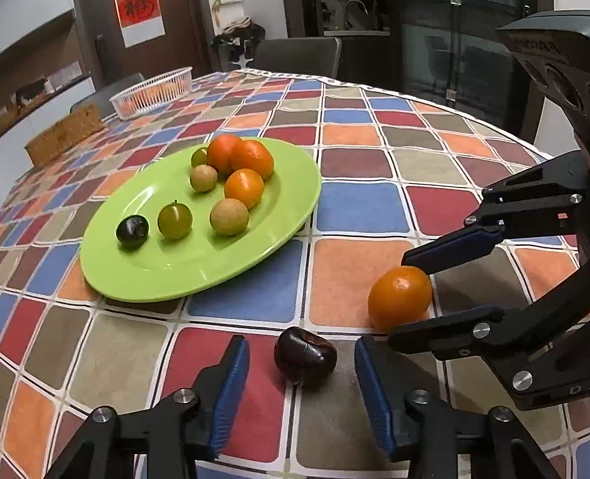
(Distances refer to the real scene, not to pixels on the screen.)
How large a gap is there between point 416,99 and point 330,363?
1.586ft

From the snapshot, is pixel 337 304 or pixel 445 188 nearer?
pixel 337 304

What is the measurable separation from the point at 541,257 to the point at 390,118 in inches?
11.35

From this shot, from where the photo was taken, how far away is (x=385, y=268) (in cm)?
17.4

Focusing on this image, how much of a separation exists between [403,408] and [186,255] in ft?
0.573

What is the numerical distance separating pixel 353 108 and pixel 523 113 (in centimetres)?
98.4

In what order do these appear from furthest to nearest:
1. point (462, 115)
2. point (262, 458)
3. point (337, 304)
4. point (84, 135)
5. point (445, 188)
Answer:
1. point (84, 135)
2. point (462, 115)
3. point (445, 188)
4. point (337, 304)
5. point (262, 458)

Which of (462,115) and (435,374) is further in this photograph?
(462,115)

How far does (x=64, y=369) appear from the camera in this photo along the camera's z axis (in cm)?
13.8

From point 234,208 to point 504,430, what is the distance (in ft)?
0.633

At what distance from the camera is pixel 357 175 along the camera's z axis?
10.23 inches

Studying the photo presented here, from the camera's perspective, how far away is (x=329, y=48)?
0.589 metres

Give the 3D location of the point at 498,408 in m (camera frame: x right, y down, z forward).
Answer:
(0.062, 0.049, 0.058)

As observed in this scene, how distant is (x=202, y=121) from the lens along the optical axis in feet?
1.498

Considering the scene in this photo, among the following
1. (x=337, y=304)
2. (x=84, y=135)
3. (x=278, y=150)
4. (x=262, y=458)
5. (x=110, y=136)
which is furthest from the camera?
(x=84, y=135)

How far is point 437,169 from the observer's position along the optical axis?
10.28 inches

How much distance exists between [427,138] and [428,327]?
0.295m

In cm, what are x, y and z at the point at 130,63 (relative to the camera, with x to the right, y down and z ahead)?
(-126.1, -140.6, 164.0)

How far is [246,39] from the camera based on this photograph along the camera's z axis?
168.7cm

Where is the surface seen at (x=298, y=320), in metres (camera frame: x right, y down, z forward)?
(0.002, 0.045, 0.155)

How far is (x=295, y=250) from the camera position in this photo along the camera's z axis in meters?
0.195

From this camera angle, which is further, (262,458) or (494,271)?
(494,271)

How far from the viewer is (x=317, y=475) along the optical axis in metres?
0.093
